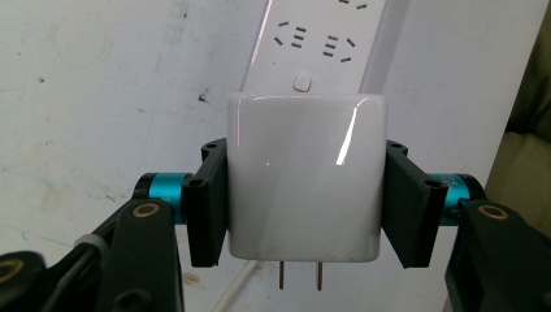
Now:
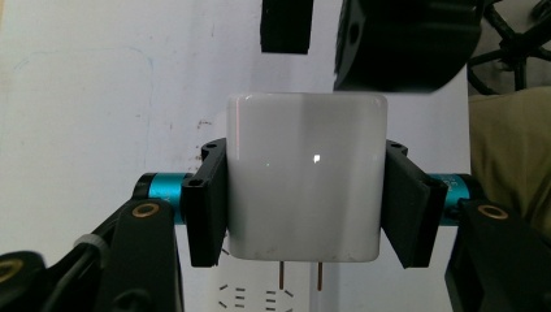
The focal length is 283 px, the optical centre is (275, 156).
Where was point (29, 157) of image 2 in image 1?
out of view
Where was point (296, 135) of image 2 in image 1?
moved
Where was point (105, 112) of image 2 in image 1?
out of view
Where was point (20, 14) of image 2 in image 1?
out of view
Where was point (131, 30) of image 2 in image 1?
out of view
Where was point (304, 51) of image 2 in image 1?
out of view
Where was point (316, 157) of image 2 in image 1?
moved
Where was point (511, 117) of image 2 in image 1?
out of view
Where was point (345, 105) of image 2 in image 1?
moved
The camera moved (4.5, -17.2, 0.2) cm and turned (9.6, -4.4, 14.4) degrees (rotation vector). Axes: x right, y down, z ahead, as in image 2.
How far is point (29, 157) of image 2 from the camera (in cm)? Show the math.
Same point in image 1: out of view, so can't triangulate
Estimated depth ~ 30.4 cm
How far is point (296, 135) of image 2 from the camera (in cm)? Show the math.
Same point in image 1: it moved, so can't triangulate
Estimated depth ~ 7.1 cm
